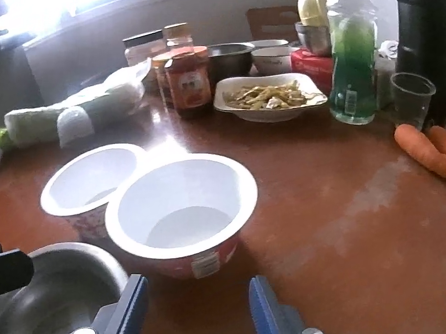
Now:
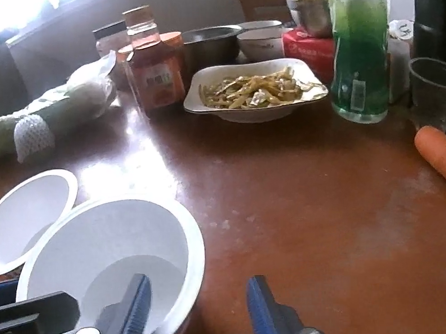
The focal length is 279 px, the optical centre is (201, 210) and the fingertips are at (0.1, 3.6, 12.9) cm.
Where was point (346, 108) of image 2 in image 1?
[341, 112]
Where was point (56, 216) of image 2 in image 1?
[125, 177]
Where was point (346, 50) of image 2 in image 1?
[342, 67]
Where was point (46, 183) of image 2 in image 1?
[107, 155]
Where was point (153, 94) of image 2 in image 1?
[187, 96]
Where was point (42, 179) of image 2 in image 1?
[103, 152]
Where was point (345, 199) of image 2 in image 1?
[341, 174]
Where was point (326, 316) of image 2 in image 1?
[326, 258]
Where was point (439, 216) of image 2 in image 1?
[415, 187]
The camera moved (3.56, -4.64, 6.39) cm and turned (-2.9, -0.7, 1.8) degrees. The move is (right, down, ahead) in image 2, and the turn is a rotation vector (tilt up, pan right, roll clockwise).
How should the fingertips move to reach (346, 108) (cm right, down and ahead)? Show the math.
Match in image 1: (341, 112)
Lens distortion: too large to triangulate
Depth ≈ 25.6 cm
Right of the camera ≈ 15.6 cm
Down from the camera ≈ -11.0 cm
From the fingertips = (right, down, depth) − fingertips = (15.6, -11.0, 25.6) − (0.1, 3.6, 12.9) = (15.5, -14.6, 12.7) cm
Would the fingertips close on that exact spot? no
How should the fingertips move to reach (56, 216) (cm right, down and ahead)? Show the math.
Match in image 1: (125, 177)
Lens distortion: too large to triangulate
Depth ≈ 23.4 cm
Right of the camera ≈ -13.5 cm
Down from the camera ≈ 0.6 cm
From the fingertips = (right, down, depth) − fingertips = (-13.5, 0.6, 23.4) − (0.1, 3.6, 12.9) = (-13.6, -3.0, 10.5) cm
Would the fingertips close on that exact spot? no
